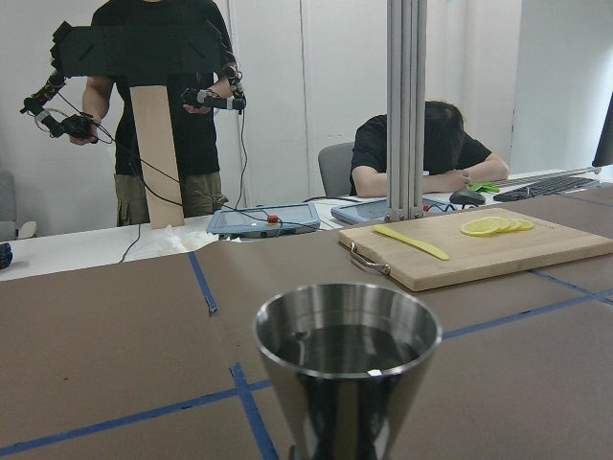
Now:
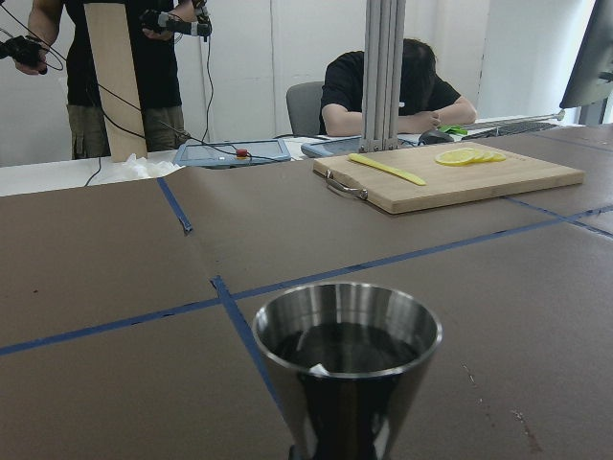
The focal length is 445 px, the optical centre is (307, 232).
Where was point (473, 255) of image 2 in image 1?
[496, 340]
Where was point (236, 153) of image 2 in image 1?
[267, 220]
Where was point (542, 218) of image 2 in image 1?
[571, 296]
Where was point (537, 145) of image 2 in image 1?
[569, 208]
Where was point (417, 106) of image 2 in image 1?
[447, 165]
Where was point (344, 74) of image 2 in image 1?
[373, 137]
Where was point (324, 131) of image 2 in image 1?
[354, 192]
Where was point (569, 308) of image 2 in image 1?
[595, 404]
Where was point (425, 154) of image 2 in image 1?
[450, 224]
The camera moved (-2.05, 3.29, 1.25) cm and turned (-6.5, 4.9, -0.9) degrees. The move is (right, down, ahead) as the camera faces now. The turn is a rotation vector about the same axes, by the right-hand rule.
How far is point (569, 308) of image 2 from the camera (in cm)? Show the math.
In image 1: (595, 404)
Lens distortion: small
With the camera's turn undone = (595, 404) rotated by (6.5, -4.9, 0.9) degrees = (533, 345)
Parallax in y = 345 - 308 = 37 px
Pixels from centre = 345 - 232 = 113 px
Depth = (focal length × move down - pixels from centre × move ahead) / parallax = (445 × 3.29 - 113 × 1.25) / 37 = (1464.05 - 141.25) / 37 = 1322.8 / 37 = 35.8 cm
